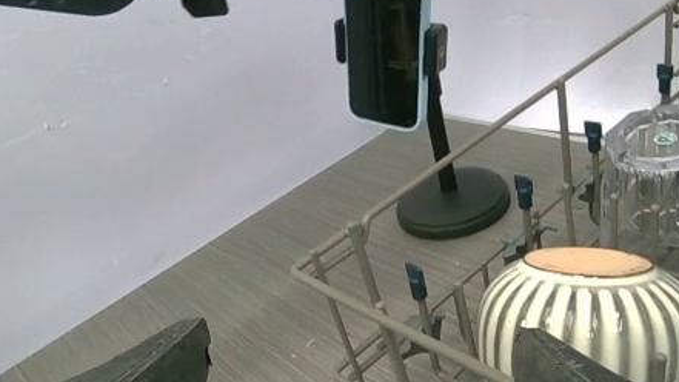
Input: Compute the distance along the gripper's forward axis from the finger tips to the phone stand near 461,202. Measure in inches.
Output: ~13.3 in
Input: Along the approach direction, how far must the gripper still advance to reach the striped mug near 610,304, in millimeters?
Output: ~67 mm
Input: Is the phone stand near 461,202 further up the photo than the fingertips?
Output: yes
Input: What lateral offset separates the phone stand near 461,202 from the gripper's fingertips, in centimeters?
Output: right 8.9 cm
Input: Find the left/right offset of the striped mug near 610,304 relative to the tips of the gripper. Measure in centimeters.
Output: right 10.2 cm
